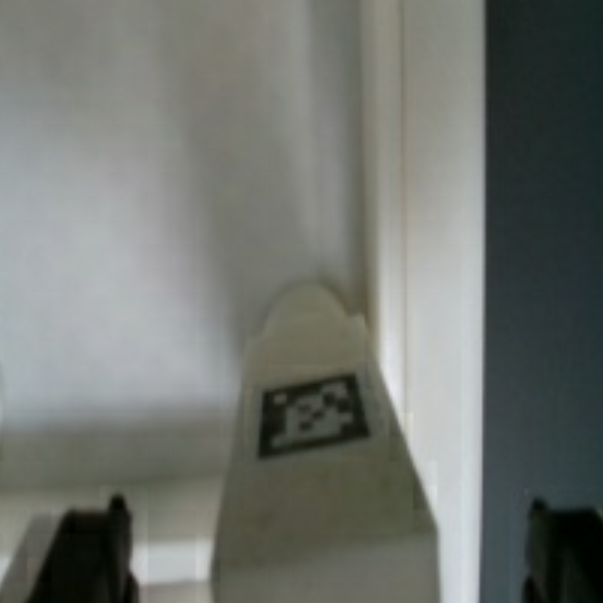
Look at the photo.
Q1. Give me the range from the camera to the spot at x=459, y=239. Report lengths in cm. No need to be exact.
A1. 13 centimeters

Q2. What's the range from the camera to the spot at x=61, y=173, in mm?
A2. 148 millimeters

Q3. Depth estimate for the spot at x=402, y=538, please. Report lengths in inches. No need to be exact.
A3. 3 inches

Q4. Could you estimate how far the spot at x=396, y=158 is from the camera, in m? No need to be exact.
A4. 0.12 meters

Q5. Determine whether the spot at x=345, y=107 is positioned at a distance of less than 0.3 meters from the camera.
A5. yes

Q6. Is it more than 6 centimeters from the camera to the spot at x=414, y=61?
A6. yes

